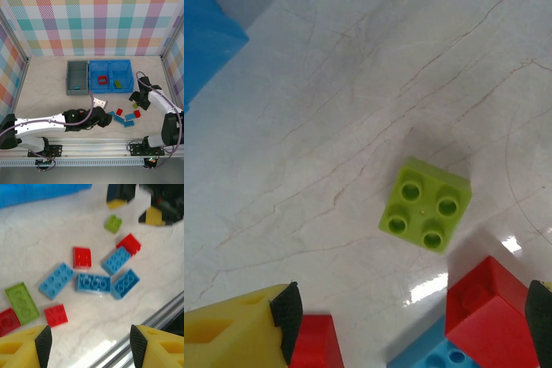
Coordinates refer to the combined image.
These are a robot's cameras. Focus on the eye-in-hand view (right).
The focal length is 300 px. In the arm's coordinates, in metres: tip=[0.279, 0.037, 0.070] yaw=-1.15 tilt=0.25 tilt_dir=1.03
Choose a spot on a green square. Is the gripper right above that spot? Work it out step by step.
Green square: pixel (425, 205)
Where the gripper would land: (425, 245)
Gap right in the picture ≈ 0.000 m
Gap up in the picture ≈ 0.017 m
Picture right, in the arm's axes = (cos(yaw), sin(yaw)) = (cos(-1.15), sin(-1.15)) = (0.408, -0.913)
Picture up, in the arm's axes = (-sin(yaw), cos(yaw)) = (0.913, 0.408)
Move = gap right · picture right + gap up · picture up = 0.000 · (0.408, -0.913) + 0.017 · (0.913, 0.408) = (0.016, 0.007) m
Target = tip + move = (0.279, 0.037) + (0.016, 0.007) = (0.295, 0.044) m
Distance to move = √(0.016² + 0.007²) = 0.017 m
Lined up (within 0.02 m)? 0.017 < 0.02, so yes
